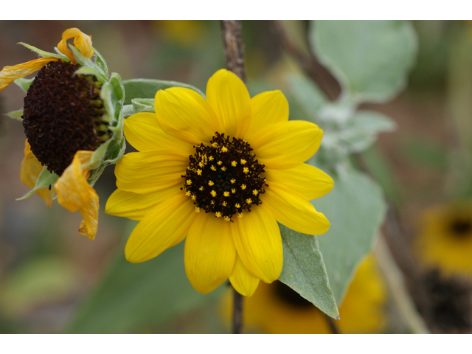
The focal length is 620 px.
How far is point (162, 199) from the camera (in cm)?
20.4
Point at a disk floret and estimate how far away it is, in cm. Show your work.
Position in the image: (64, 115)
Endpoints: (60, 174), (66, 62)
Size in pixels = sqrt((66 - 60)^2 + (174 - 62)^2) = 112 px
Physical size: about 3.4 cm
Depth = focal length * physical size / size in pixels = 620 * 3.4 / 112 = 18.8 cm
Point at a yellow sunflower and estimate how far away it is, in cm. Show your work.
Position in the image: (218, 182)
Endpoints: (116, 171), (327, 191)
Size in pixels = sqrt((327 - 116)^2 + (191 - 171)^2) = 212 px
Physical size: about 6.7 cm
Depth = focal length * physical size / size in pixels = 620 * 6.7 / 212 = 19.6 cm
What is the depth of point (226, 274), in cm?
19.8
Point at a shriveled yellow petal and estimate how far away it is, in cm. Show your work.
Position in the image: (80, 193)
Endpoints: (75, 153), (91, 239)
Size in pixels = sqrt((91 - 75)^2 + (239 - 153)^2) = 87 px
Physical size: about 2.5 cm
Depth = focal length * physical size / size in pixels = 620 * 2.5 / 87 = 17.8 cm
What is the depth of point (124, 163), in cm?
19.1
